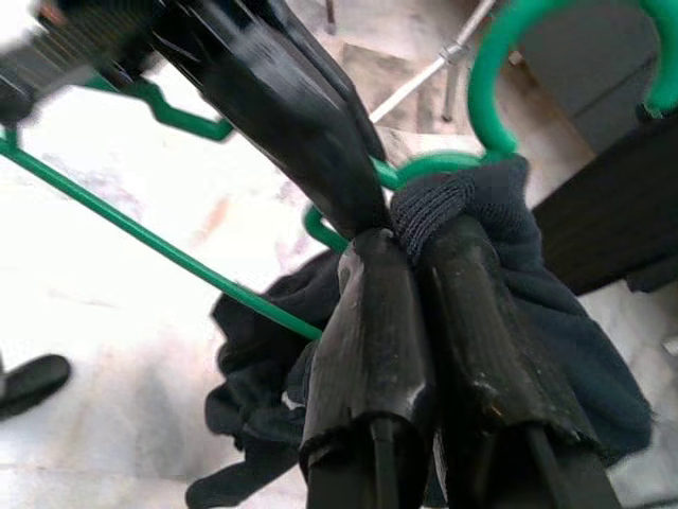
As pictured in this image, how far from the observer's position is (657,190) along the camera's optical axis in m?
0.805

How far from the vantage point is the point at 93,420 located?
715mm

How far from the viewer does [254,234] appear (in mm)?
948

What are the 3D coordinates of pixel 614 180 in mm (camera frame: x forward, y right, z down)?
(877, 570, -140)

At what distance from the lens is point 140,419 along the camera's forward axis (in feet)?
2.420

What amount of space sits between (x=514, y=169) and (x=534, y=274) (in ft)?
0.107

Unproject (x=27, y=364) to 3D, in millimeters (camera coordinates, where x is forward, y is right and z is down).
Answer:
(693, -505, 187)

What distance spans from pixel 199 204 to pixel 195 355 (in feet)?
1.060

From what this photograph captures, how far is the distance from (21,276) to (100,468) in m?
0.360

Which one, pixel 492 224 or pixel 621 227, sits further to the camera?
pixel 621 227

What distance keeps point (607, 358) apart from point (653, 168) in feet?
2.986

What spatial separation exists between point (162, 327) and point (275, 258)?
27.0 cm

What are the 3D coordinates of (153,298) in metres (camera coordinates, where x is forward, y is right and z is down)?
(0.822, -0.355, 0.095)

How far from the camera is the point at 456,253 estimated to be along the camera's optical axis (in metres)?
0.071

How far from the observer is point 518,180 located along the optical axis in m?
0.098

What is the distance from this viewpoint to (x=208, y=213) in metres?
0.928

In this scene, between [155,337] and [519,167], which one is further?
[155,337]

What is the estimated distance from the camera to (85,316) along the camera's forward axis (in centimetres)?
76.9

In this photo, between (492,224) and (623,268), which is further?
(623,268)

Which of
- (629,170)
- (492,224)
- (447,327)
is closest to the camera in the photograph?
(447,327)

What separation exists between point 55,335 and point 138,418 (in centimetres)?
20.4

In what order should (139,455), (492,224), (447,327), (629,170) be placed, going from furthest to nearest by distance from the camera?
(629,170) > (139,455) > (492,224) > (447,327)

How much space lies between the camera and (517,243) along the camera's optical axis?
107 mm
